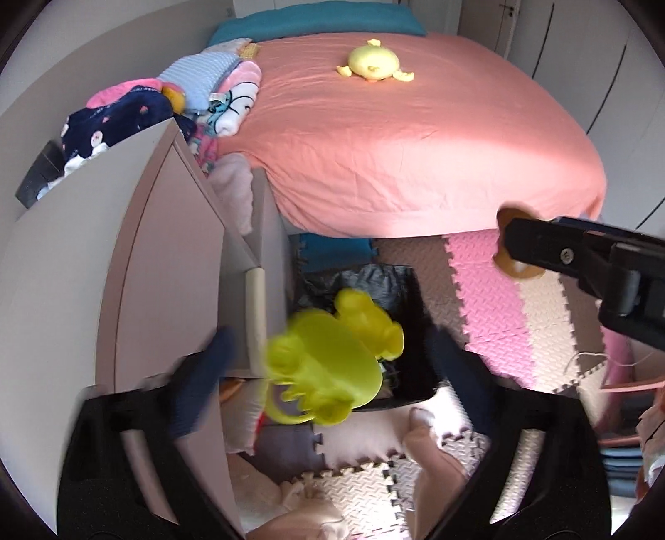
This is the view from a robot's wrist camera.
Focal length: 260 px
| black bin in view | true |
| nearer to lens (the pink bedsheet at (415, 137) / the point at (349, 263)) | the pink bedsheet at (415, 137) |
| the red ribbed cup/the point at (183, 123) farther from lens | not in view |
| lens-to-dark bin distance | 69 centimeters |
